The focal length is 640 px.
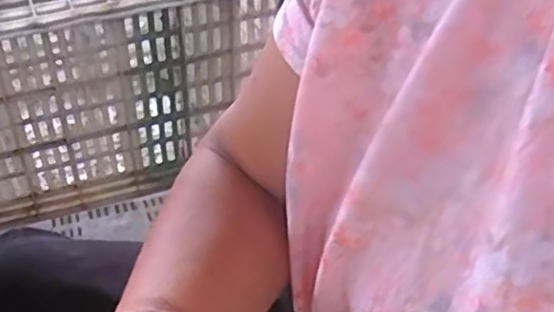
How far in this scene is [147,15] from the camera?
0.708m

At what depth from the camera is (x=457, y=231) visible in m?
0.268

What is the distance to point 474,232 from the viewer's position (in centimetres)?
26.1

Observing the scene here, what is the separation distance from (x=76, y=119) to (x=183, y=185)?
0.412 m

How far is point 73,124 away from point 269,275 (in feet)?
1.504

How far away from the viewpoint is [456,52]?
246 mm

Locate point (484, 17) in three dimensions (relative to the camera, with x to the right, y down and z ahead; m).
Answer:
(0.068, -0.046, 0.236)

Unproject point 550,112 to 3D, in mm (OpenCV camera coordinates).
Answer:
(80, -12, 210)

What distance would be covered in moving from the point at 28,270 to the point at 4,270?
0.064ft

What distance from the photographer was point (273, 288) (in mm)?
378

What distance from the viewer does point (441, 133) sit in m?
0.261

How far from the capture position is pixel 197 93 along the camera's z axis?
79.8 cm

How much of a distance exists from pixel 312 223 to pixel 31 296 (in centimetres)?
24.5

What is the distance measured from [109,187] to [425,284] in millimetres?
604

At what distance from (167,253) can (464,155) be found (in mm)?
161

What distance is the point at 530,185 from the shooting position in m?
0.218

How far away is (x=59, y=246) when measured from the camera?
483mm

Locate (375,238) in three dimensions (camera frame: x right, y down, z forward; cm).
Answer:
(4.3, 3.8, 30.1)
